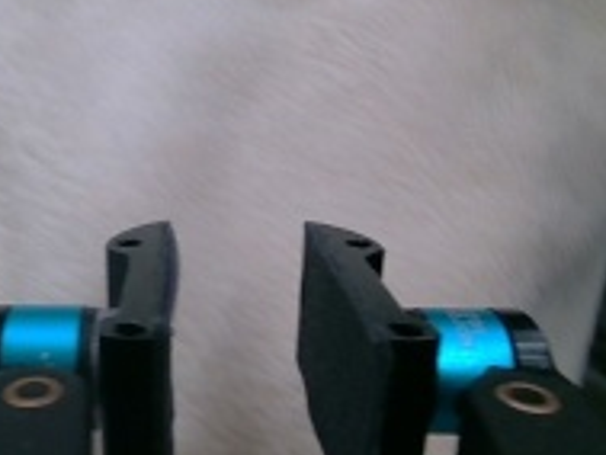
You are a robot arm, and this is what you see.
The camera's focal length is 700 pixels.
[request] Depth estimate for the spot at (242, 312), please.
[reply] 14.4 cm
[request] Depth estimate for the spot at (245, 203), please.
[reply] 16.0 cm
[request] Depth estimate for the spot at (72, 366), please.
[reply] 7.6 cm
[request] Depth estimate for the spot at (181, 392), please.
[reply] 13.1 cm
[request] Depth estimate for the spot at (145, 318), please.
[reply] 7.6 cm
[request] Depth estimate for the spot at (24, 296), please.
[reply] 13.3 cm
